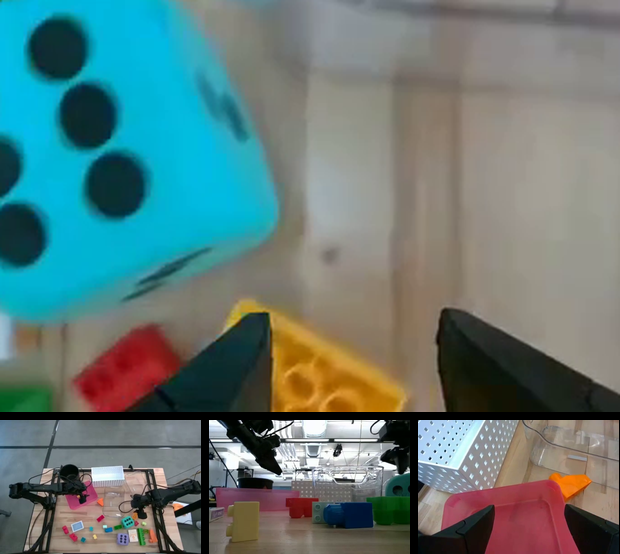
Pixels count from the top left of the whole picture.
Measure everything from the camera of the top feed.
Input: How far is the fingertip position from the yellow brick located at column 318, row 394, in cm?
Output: Approximately 9.2 centimeters
